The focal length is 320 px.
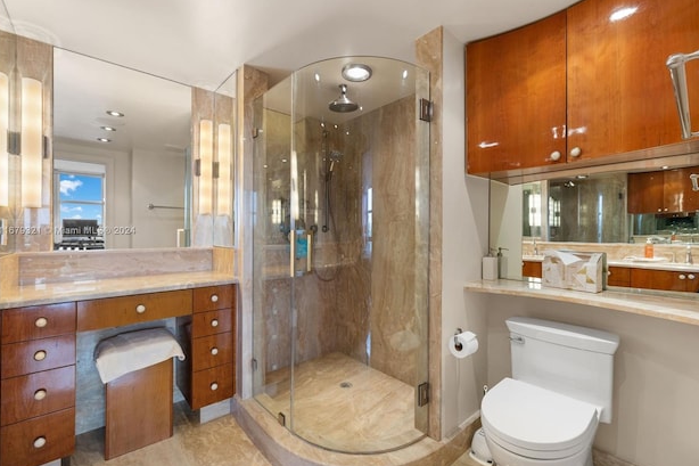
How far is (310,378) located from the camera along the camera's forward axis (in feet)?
8.11

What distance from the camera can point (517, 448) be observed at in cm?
122

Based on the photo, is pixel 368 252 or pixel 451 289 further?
pixel 368 252

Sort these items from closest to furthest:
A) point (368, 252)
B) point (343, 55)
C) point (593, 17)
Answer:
point (593, 17) → point (343, 55) → point (368, 252)

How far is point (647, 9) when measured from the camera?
127 centimetres

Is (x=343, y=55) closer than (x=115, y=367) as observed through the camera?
No

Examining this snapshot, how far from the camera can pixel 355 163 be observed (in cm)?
244

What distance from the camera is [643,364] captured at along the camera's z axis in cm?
150

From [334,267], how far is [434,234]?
1.06 meters

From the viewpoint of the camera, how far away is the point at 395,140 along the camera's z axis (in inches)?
94.1

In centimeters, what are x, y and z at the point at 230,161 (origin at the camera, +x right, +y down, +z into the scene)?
(-86, -52, 231)

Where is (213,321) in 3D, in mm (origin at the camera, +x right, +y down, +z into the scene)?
(-863, 564, 2034)

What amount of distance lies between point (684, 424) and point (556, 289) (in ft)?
2.39

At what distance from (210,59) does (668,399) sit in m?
3.05

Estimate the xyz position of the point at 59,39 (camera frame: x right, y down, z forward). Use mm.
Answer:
(-1602, -1071, 1776)

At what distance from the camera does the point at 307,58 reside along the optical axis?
2.03 meters

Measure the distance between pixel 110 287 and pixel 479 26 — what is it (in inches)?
94.7

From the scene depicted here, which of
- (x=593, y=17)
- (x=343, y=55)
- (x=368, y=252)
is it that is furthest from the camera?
(x=368, y=252)

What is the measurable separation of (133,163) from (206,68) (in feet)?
2.65

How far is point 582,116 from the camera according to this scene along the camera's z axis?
146 centimetres

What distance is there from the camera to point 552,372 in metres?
1.60

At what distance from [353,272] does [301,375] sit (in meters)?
0.86

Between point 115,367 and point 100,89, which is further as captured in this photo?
point 100,89
